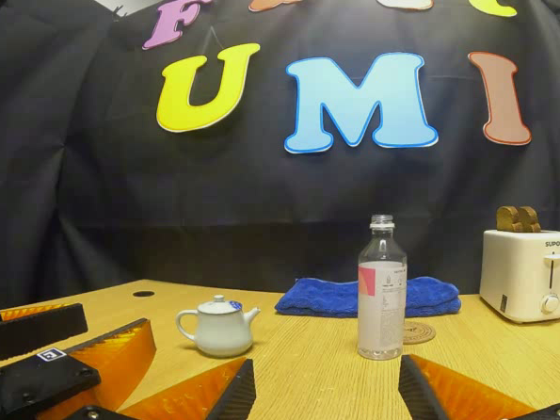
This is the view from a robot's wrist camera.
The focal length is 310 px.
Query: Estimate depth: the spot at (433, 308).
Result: 17.6 inches
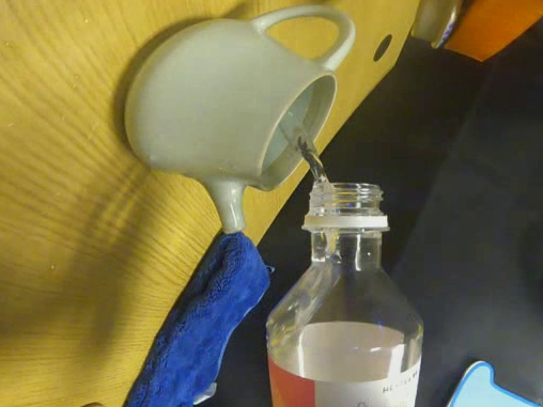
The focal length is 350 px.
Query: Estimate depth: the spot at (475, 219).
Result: 17.8 inches
